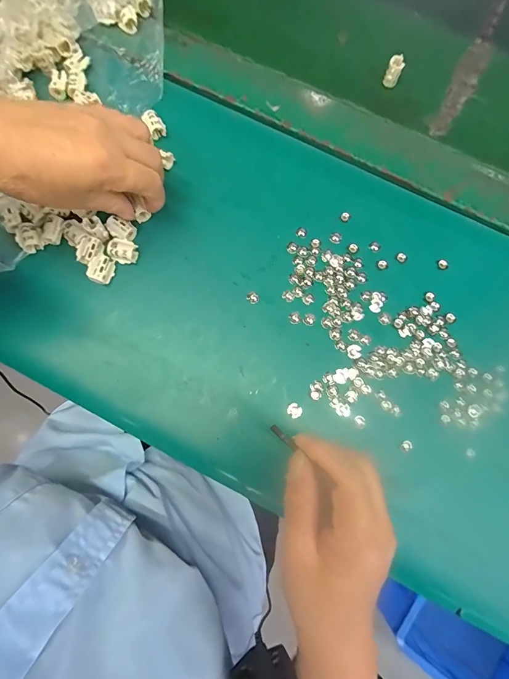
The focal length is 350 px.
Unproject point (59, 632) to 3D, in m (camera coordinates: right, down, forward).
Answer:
(-0.101, 0.151, 0.179)

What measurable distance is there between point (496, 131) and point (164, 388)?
0.406 meters

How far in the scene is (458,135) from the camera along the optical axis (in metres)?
0.343

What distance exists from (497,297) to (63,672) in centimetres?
39.9

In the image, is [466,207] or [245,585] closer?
[466,207]

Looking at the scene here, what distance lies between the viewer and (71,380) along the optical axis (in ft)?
0.902

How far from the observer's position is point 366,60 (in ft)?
1.207

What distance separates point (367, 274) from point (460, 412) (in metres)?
0.135

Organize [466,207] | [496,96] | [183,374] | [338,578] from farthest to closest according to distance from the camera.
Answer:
[496,96]
[466,207]
[183,374]
[338,578]

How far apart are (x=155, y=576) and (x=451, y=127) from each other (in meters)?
0.468

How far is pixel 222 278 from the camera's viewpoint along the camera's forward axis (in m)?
0.303

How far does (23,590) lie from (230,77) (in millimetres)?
426

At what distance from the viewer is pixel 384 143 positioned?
12.92 inches

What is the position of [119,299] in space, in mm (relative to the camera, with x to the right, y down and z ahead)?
(-115, -34, 294)

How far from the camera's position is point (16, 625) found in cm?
17.1

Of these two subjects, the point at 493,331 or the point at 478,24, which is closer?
the point at 493,331

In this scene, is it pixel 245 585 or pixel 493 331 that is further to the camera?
pixel 245 585

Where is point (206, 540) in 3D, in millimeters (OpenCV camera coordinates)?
(-53, 222, 383)

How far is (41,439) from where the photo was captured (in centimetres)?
42.2

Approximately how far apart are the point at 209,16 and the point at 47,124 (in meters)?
0.286

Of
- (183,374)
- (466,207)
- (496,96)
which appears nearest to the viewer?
(183,374)

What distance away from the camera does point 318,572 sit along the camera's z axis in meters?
0.192

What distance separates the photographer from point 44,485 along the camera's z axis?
0.260 m
